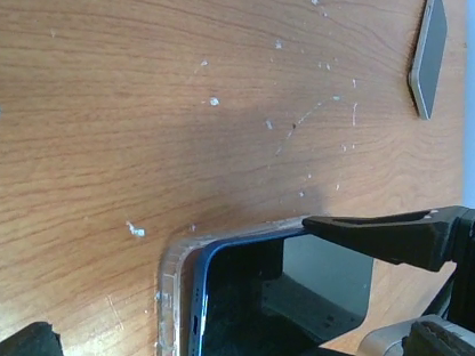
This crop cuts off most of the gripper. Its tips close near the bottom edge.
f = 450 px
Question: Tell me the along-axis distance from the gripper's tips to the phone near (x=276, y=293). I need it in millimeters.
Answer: 116 mm

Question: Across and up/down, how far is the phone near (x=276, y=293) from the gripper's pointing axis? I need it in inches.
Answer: right 0.9 in / down 3.0 in

